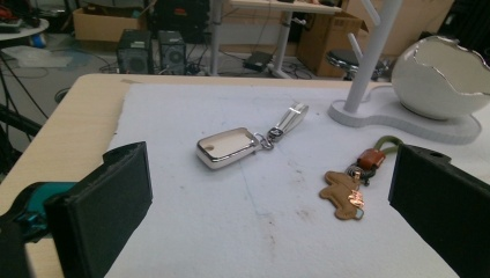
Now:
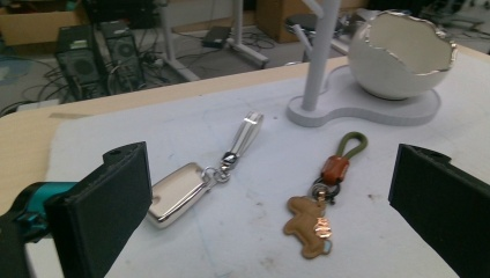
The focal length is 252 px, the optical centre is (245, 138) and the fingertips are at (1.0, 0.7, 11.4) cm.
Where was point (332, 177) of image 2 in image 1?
[368, 163]
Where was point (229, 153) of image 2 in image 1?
[275, 128]
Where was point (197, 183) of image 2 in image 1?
[246, 143]
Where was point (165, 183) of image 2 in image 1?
[218, 138]
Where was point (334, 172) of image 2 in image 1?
[371, 160]
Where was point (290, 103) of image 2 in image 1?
[333, 104]
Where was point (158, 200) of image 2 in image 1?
[212, 149]
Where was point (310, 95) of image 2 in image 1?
[353, 100]
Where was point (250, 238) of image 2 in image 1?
[288, 193]
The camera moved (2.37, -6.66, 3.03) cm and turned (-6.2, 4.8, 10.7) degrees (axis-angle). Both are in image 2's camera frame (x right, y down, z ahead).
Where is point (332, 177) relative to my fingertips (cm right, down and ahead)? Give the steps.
Match in image 1: (368, 163)
Lens distortion: small
Without the rotation = (368, 163) rotated by (6.2, -4.8, -10.7) degrees = (343, 115)
Shift in y = 115 - 177 = -62 px
Pixels from centre = 115 - 138 = -23 px
Depth = (focal length * move down - pixels from centre * move ahead) / shift = (252 * (-6.66) - (-23) * 3.03) / (-62) = (-1678.32 - (-69.69)) / (-62) = -1608.63 / (-62) = 25.9 cm
Right of the camera = (x - centre x) * depth / focal length = (332 - 245) * 25.9 / 252 = 8.9 cm
Down from the camera = (y - centre y) * depth / focal length = (177 - 138) * 25.9 / 252 = 4.0 cm
From the fingertips = (right, down, depth) - fingertips = (8.9, 4.0, 25.9) - (1.0, 0.7, 11.4) = (7.9, 3.3, 14.5) cm
Would the fingertips close on that exact spot? no
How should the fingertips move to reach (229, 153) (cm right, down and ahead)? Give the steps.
Match in image 1: (275, 128)
Lens distortion: small
Without the rotation = (275, 128) rotated by (6.2, -4.8, -10.7) degrees = (249, 97)
Shift in y = 97 - 153 = -56 px
Pixels from centre = 97 - 138 = -41 px
Depth = (focal length * move down - pixels from centre * move ahead) / shift = (252 * (-6.66) - (-41) * 3.03) / (-56) = (-1678.32 - (-124.23)) / (-56) = -1554.09 / (-56) = 27.8 cm
Right of the camera = (x - centre x) * depth / focal length = (229 - 245) * 27.8 / 252 = -1.8 cm
Down from the camera = (y - centre y) * depth / focal length = (153 - 138) * 27.8 / 252 = 1.7 cm
From the fingertips = (right, down, depth) - fingertips = (-1.8, 1.7, 27.8) - (1.0, 0.7, 11.4) = (-2.8, 1.0, 16.4) cm
Would the fingertips close on that exact spot? no
